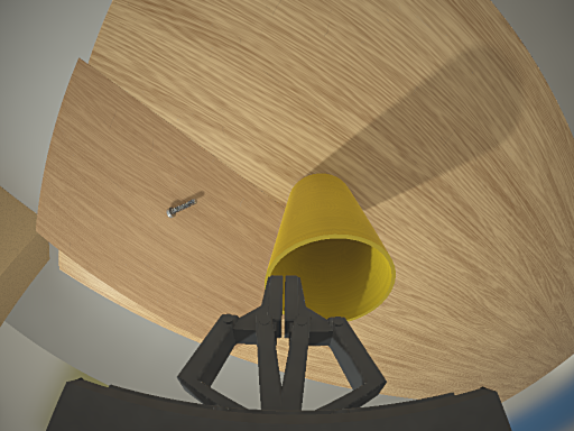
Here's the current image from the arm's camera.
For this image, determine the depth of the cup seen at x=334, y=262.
25.6 cm
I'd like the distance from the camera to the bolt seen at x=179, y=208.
28.1 cm
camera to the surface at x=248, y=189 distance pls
27.6 cm
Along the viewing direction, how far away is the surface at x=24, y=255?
123.0 cm
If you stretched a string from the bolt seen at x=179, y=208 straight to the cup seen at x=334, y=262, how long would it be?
16.5 cm
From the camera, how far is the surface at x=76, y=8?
78.6 cm
